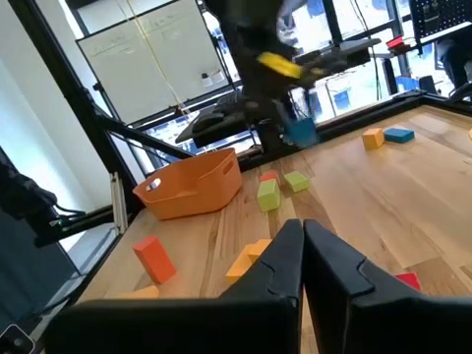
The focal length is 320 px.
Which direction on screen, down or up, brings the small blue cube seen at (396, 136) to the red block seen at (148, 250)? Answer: Down
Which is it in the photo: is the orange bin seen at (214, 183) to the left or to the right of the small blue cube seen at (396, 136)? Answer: Left
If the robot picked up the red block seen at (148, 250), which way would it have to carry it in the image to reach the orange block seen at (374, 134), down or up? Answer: Up
